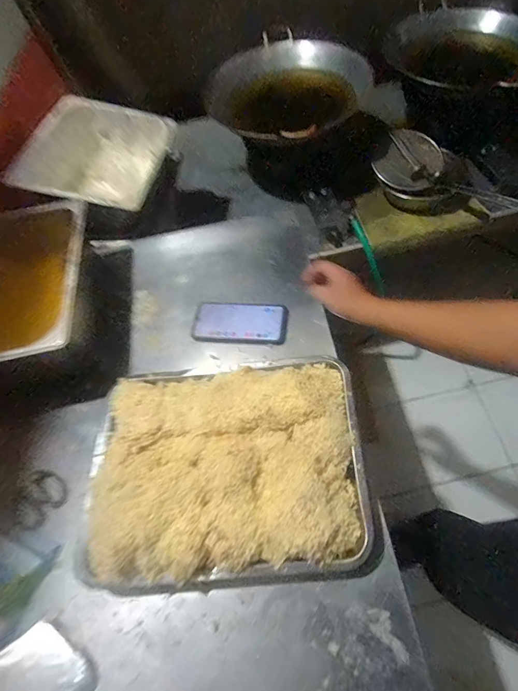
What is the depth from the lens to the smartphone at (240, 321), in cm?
70.2
